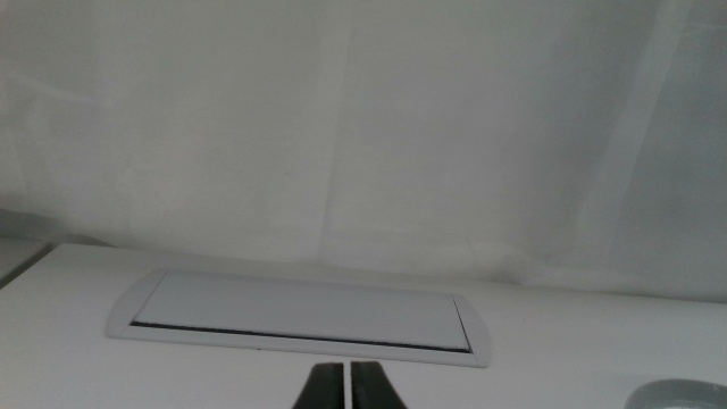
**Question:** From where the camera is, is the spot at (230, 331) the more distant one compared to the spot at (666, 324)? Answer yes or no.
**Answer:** No

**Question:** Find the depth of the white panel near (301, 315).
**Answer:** 48.9 centimeters

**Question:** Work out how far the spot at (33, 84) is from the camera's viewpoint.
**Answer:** 51.1 centimeters

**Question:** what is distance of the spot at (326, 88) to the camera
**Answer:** 50.4 centimeters

